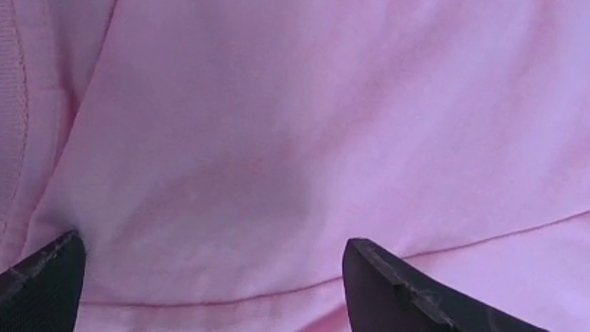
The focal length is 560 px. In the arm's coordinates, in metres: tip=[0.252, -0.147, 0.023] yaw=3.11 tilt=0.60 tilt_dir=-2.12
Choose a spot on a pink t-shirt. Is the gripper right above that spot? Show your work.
Pink t-shirt: at (238, 53)
Spot straight below the gripper: (200, 228)
Gap right in the picture ≈ 0.010 m
Gap up in the picture ≈ 0.049 m
Picture right, in the arm's axes = (cos(yaw), sin(yaw)) = (cos(3.11), sin(3.11)) = (-1.000, 0.032)
Picture up, in the arm's axes = (-sin(yaw), cos(yaw)) = (-0.032, -1.000)
Move = gap right × picture right + gap up × picture up = 0.010 × (-1.000, 0.032) + 0.049 × (-0.032, -1.000) = (-0.012, -0.049) m
New position = tip + move = (0.252, -0.147) + (-0.012, -0.049) = (0.240, -0.196) m
Distance to move = √((-0.012)² + (-0.049)²) = 0.050 m
Lined up (within 0.02 m)? 0.050 ≥ 0.02, so no
